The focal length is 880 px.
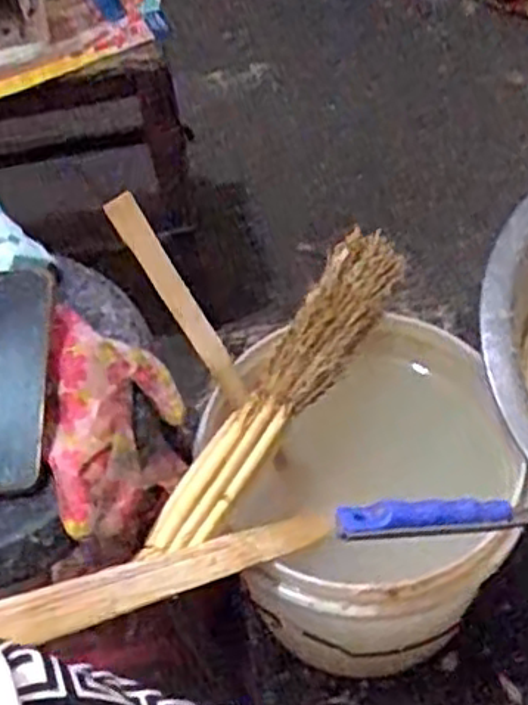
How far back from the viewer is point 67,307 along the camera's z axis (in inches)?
25.64

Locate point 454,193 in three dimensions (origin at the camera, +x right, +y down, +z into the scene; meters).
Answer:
(0.353, -0.292, 1.632)

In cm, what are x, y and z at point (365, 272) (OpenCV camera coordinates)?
(8.4, -6.6, 72.8)

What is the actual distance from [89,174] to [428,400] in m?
0.65

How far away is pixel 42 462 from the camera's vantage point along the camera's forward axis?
0.58 meters

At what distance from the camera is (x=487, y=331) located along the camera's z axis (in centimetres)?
70.8

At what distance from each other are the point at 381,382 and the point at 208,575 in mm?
312

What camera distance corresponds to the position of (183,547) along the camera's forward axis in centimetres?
57.0

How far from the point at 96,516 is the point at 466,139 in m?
1.25

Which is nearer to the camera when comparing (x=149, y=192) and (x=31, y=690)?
(x=31, y=690)

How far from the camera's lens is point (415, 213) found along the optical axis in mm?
1651

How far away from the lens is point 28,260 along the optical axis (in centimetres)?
65.1

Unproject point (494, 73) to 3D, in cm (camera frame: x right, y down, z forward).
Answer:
(41.6, -50.2, 159.9)

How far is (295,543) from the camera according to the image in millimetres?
640

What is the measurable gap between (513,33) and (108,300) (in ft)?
3.91

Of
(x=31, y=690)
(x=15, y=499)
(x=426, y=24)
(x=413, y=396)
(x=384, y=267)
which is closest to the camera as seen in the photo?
(x=31, y=690)

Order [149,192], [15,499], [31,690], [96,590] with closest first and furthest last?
[31,690] < [96,590] < [15,499] < [149,192]

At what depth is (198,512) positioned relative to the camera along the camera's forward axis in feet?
1.98

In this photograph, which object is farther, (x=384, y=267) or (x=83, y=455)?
(x=384, y=267)

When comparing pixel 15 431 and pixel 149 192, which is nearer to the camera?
pixel 15 431

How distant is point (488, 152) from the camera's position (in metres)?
1.60

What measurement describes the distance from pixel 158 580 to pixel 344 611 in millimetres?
162

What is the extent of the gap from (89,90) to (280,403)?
548 millimetres
